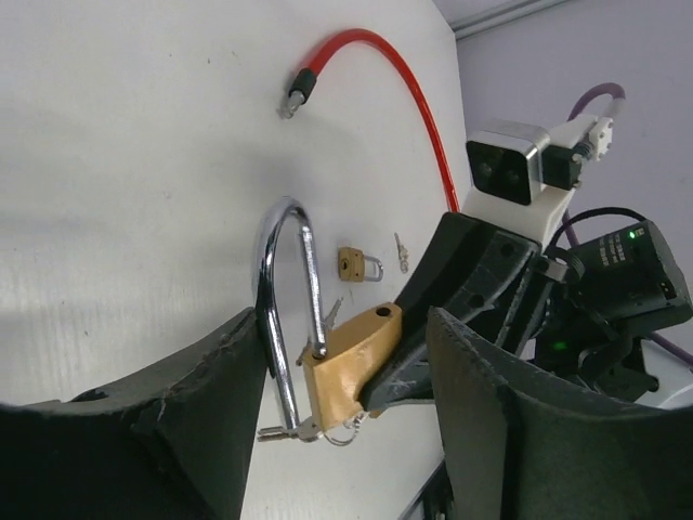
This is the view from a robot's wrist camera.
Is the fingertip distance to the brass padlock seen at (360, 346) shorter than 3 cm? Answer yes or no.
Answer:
No
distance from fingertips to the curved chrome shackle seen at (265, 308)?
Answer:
2.9 cm
